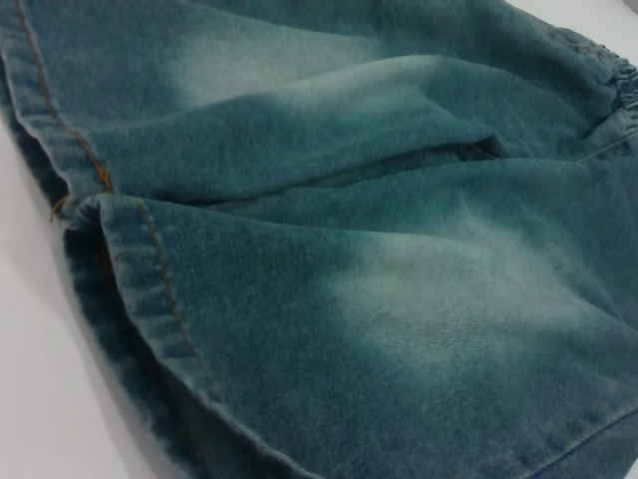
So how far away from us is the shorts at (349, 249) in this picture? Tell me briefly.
Depth: 26.6 cm.
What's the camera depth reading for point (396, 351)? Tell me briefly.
About 25.4 cm.
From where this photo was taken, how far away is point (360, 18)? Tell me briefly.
41.3 cm or so.
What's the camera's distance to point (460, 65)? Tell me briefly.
Its depth is about 41.8 cm.
